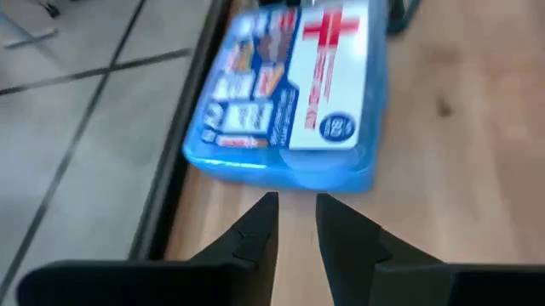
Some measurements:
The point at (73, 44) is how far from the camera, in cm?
It's roughly 246.4 centimeters from the lens.
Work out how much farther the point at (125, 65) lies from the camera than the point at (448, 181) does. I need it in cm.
Around 184.4 centimeters deeper.
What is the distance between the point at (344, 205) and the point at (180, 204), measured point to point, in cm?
It comes to 17.3 centimeters.
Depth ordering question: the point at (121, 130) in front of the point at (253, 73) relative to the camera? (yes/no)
No.
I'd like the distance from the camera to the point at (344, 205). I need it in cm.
About 8.9 centimeters.
